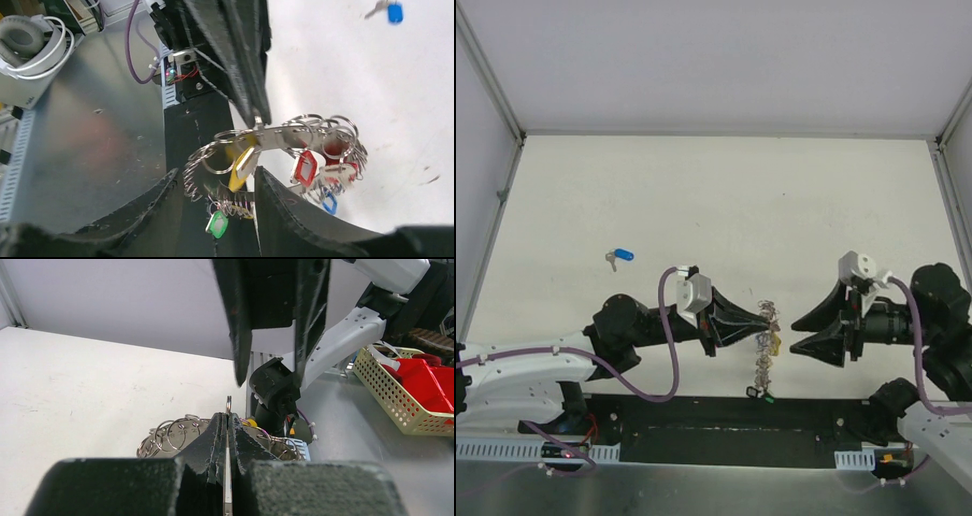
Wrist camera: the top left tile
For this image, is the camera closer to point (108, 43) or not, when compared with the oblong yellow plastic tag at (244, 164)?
no
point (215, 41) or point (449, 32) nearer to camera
point (215, 41)
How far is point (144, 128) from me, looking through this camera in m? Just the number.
0.542
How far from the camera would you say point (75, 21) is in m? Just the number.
0.730
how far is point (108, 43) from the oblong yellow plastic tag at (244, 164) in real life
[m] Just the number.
0.672
